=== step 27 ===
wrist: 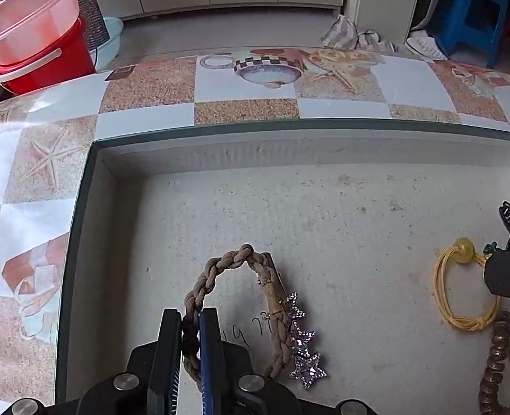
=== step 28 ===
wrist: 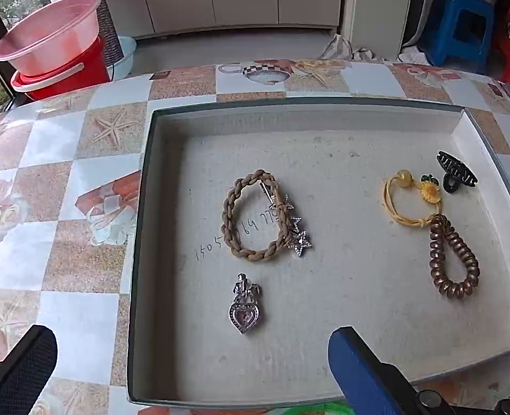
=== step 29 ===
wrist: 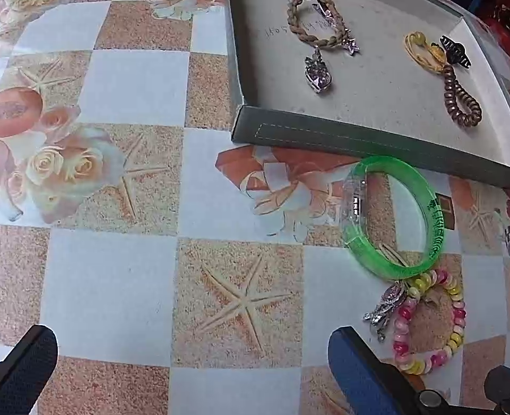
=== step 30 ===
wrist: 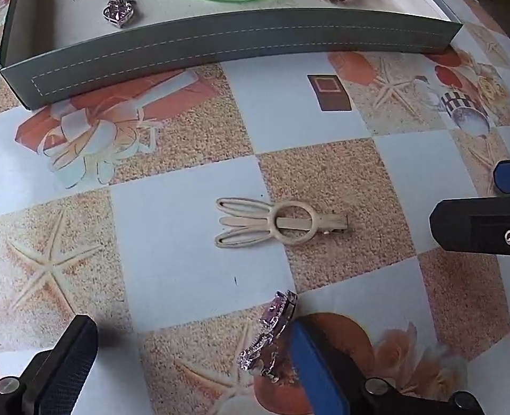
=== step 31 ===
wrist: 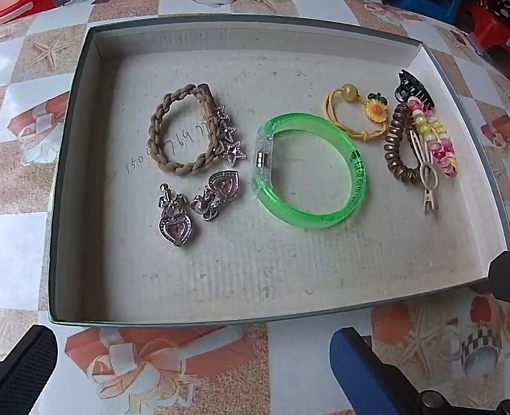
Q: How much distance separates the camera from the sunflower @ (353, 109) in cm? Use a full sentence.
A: The z-distance from the camera to the sunflower @ (353, 109) is 23.7 centimetres.
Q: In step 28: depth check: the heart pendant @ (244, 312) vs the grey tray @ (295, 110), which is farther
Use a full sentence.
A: Between the heart pendant @ (244, 312) and the grey tray @ (295, 110), the greater distance from the camera belongs to the grey tray.
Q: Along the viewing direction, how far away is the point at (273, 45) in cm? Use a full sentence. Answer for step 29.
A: The camera sees the point at (273, 45) at a depth of 21.2 centimetres.
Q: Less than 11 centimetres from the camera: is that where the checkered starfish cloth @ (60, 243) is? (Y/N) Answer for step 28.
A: N
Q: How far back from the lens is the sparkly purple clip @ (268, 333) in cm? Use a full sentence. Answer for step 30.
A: The sparkly purple clip @ (268, 333) is at a depth of 11.8 centimetres.
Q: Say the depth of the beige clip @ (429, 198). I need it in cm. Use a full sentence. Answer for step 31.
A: The camera's distance to the beige clip @ (429, 198) comes out to 20.2 centimetres.
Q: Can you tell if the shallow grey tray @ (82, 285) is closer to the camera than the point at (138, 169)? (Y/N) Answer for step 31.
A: Y
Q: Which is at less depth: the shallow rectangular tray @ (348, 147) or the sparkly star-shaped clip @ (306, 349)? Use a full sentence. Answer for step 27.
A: Looking at the shallow rectangular tray @ (348, 147) and the sparkly star-shaped clip @ (306, 349), the camera sits closer to the sparkly star-shaped clip.
